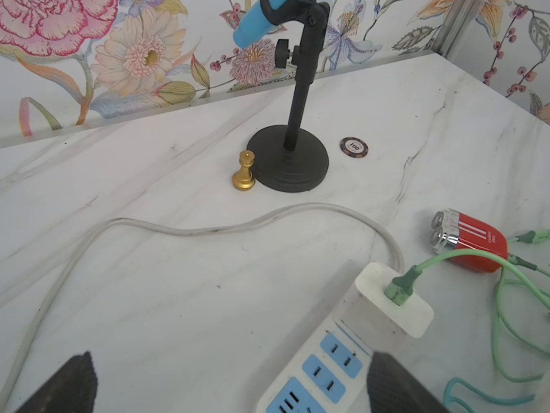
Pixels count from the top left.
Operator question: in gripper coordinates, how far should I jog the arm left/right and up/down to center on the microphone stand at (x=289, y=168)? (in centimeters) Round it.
Move 7 cm to the right and 9 cm down.
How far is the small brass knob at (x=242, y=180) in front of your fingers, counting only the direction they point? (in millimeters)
Something like 308 mm.
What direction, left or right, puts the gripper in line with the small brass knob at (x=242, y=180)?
The answer is right.
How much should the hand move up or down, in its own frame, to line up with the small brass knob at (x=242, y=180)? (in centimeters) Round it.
The gripper's vertical error to the small brass knob at (x=242, y=180), expressed in its own frame, is 9 cm down.
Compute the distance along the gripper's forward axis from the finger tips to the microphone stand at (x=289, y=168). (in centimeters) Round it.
The microphone stand at (x=289, y=168) is 33 cm ahead.
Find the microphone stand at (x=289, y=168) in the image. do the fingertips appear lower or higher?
The fingertips are lower in the image.
